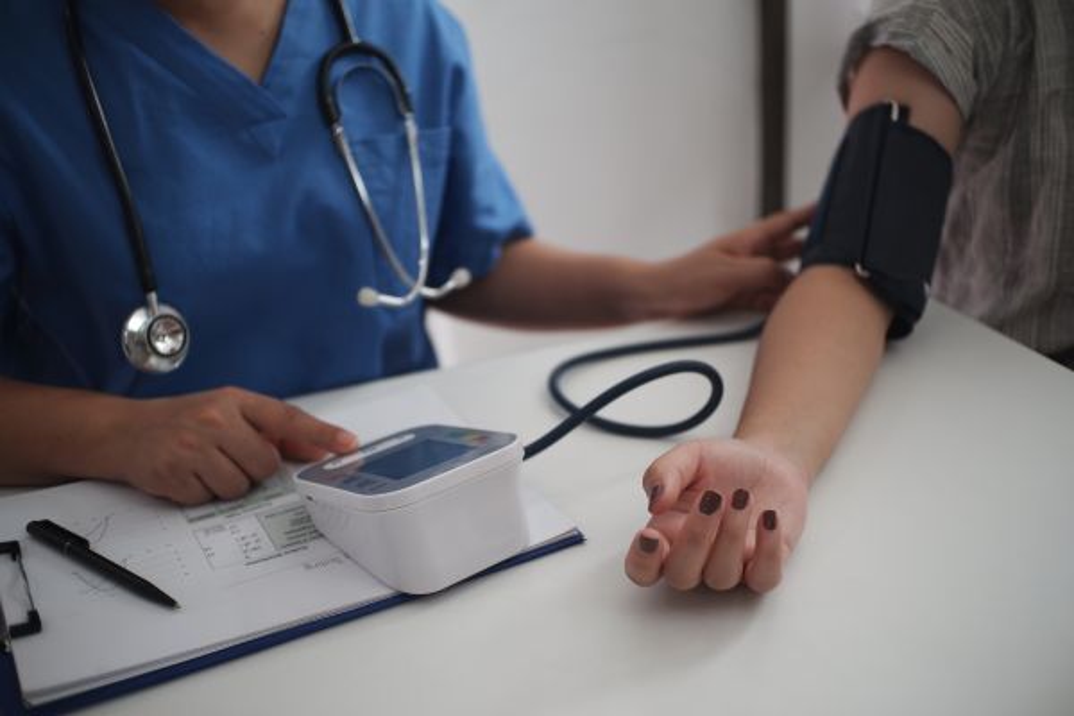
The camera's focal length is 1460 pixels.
the blood pressure monitor distance from viewpoint - 32in
the blood pressure cuff camera range - 41in
the black pen depth (from camera) - 34in
farther object (the surface at [980, 550] | the stethoscope chest piece) - the stethoscope chest piece
